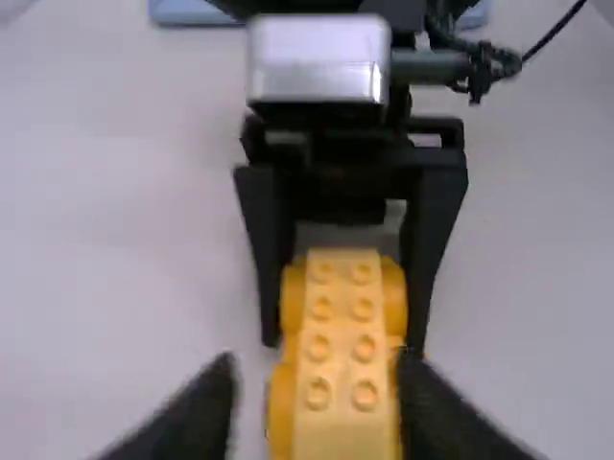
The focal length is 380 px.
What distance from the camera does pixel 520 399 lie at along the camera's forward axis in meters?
0.164

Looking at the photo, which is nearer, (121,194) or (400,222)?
(400,222)

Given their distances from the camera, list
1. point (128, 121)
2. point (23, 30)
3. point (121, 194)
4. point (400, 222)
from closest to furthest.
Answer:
point (400, 222)
point (121, 194)
point (128, 121)
point (23, 30)

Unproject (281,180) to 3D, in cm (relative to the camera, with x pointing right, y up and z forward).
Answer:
(-1.5, 2.3, 16.4)

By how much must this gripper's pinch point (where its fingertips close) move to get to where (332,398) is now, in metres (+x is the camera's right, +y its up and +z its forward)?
(0.005, -0.017, 0.023)

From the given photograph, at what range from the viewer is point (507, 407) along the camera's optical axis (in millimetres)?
163

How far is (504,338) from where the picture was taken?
0.597ft

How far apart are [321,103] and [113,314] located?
159 mm

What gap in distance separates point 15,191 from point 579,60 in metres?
0.482

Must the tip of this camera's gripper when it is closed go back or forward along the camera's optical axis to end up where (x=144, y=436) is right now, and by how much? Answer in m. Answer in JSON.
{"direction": "back", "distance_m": 0.038}

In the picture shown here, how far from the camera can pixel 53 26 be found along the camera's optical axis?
1.378 ft

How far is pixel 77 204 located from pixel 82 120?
0.330 ft

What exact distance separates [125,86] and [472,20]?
348mm

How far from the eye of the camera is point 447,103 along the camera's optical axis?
0.308 m

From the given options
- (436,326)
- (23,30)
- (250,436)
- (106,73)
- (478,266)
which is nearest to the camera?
(250,436)

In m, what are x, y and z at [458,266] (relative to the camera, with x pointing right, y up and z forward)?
(0.080, -0.019, 0.208)

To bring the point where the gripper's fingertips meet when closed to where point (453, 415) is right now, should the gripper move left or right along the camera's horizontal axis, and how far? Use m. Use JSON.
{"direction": "right", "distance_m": 0.022}

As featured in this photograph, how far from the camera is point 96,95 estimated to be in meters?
0.328

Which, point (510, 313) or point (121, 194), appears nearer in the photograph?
point (510, 313)

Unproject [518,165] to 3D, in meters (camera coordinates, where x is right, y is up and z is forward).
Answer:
(0.142, 0.048, 0.260)

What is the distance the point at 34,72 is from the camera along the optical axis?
0.355 meters

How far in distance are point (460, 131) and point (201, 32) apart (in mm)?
347

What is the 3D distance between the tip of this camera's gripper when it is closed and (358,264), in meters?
0.069

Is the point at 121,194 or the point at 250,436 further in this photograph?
the point at 121,194

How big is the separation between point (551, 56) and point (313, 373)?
1.282ft

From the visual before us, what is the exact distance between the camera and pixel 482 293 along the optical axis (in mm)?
198

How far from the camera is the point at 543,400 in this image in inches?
6.45
